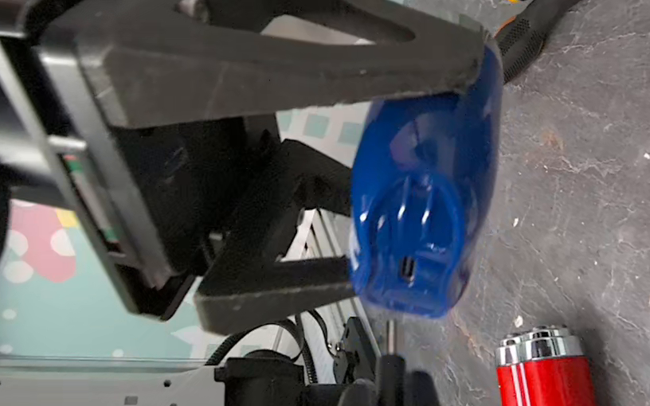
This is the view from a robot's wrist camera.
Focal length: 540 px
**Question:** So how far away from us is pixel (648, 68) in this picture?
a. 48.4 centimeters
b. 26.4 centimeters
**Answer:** b

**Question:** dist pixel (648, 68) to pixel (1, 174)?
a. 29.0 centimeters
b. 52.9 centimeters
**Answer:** a

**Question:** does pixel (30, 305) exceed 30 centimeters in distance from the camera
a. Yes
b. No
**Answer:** a

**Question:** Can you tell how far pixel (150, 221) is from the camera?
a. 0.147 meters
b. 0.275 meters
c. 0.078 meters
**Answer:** a

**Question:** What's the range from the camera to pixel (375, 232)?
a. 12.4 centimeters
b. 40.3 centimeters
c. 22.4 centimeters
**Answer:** a

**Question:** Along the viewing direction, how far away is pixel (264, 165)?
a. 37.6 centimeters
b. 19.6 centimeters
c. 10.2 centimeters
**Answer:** b

